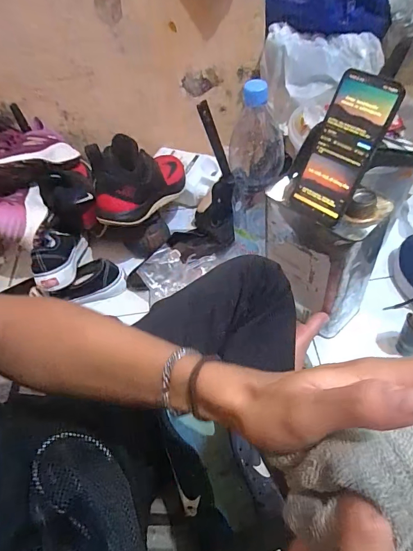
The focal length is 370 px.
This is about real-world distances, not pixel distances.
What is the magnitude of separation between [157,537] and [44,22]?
0.90 meters

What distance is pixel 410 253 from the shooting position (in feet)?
2.27

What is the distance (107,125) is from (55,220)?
0.28m

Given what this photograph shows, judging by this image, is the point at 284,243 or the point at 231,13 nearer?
the point at 284,243

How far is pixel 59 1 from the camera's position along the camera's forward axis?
78.1 centimetres

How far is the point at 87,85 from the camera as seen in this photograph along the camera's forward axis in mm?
891

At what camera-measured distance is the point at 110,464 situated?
36.1 centimetres

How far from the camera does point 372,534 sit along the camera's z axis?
0.417 ft

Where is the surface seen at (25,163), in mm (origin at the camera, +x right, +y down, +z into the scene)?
(-327, -189, 753)

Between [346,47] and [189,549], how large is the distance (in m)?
0.88

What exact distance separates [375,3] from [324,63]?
14.9cm

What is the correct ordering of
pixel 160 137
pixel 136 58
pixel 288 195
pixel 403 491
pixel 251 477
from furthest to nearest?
pixel 160 137 > pixel 136 58 > pixel 288 195 > pixel 251 477 > pixel 403 491

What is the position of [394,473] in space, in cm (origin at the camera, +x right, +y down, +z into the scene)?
(8.1, 8.6, 13.8)

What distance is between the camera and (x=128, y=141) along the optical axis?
2.361 ft

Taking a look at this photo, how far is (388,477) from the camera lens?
0.14 metres

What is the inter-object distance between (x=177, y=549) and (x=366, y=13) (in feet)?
3.17

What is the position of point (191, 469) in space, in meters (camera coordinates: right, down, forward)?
(-0.017, 0.227, 0.391)

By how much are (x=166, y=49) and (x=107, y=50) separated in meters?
0.12

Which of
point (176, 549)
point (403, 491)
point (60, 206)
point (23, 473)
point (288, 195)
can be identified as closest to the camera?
point (403, 491)

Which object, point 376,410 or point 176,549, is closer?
point 376,410

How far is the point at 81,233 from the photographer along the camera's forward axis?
0.83 m

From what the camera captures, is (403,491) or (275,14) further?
(275,14)

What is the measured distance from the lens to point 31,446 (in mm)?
323
